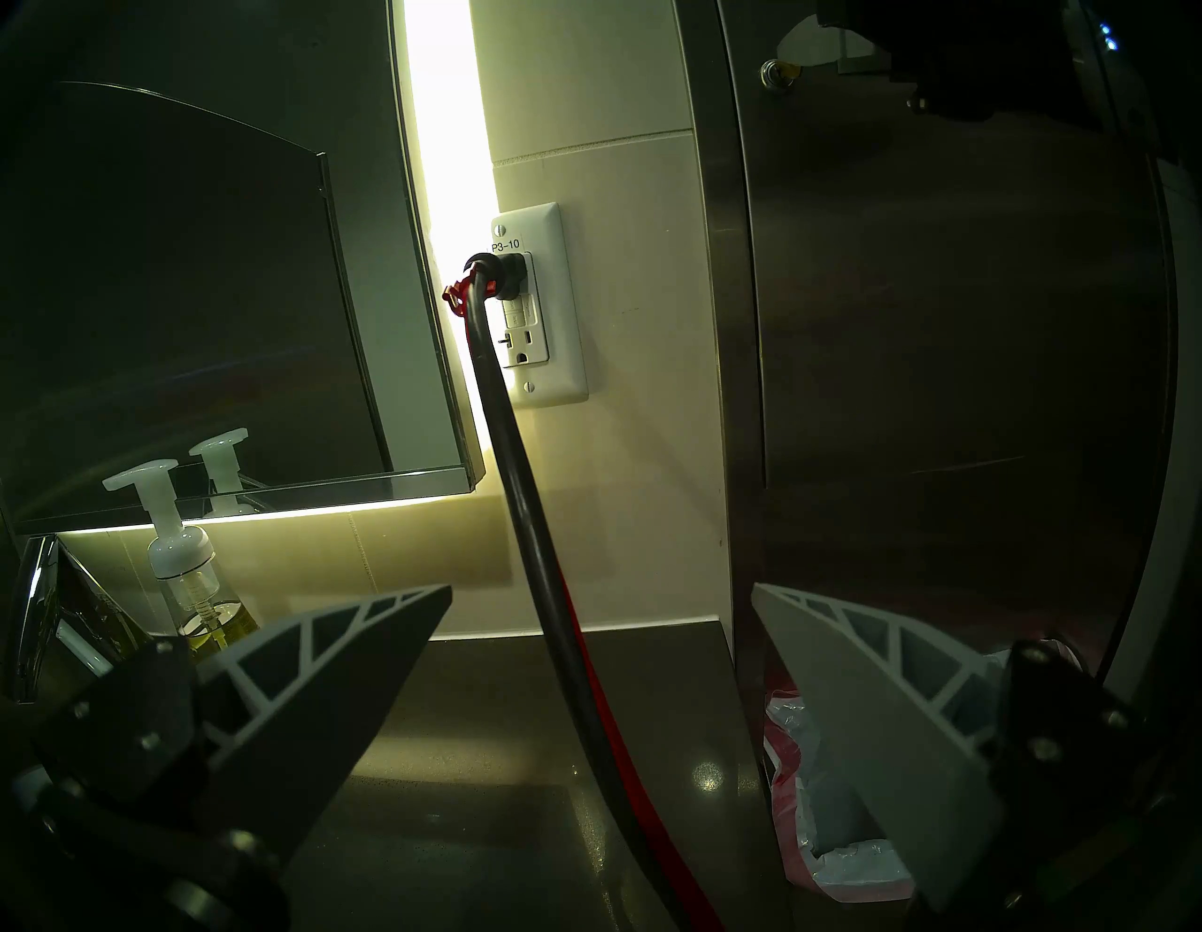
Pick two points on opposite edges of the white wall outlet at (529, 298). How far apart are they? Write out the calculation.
True span ≈ 12.1 cm
Edges: (516, 210), (546, 406)
Span in the image = √((546 - 516)² + (406 - 210)²) = 198 px
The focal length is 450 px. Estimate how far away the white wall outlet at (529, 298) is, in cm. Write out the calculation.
Depth = focal length × true span / span in the image = 450 × 12.1 / 198 = 27.5 cm
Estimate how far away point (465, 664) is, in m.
0.340
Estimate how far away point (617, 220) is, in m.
0.266
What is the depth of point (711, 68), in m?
0.230
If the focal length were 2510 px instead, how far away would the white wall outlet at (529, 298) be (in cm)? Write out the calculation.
Depth = focal length × true span / span in the image = 2510 × 12.1 / 198 = 153.4 cm
